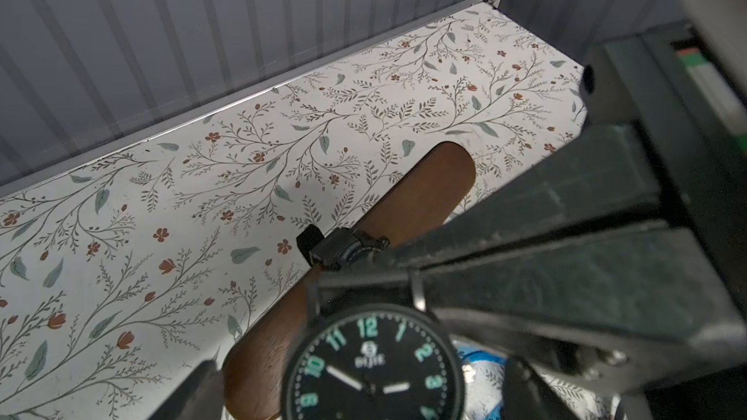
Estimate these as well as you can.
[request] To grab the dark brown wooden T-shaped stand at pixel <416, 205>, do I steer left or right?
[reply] right
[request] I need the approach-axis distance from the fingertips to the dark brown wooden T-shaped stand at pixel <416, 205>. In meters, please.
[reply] 0.178
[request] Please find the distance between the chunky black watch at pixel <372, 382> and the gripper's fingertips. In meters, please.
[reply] 0.021
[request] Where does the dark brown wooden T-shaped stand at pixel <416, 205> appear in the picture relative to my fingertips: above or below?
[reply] above
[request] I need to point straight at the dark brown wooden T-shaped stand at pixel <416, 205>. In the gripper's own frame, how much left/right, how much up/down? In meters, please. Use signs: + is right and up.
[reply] 0.047, -0.065
